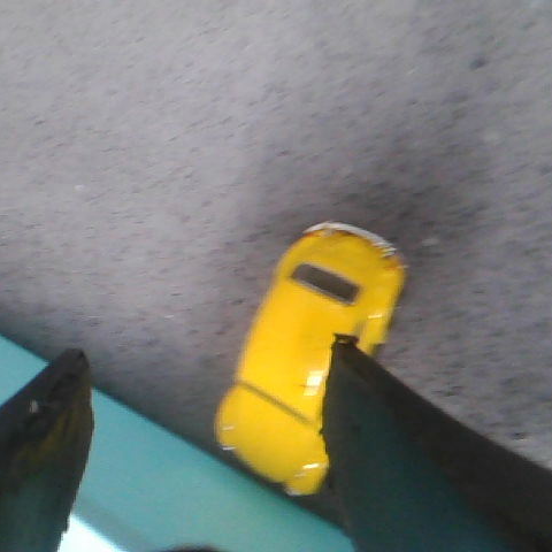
[INFO] the yellow beetle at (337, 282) approach-axis distance ahead of gripper: 9 cm.
[INFO] the yellow beetle lateral side vs the fingertips: Right.
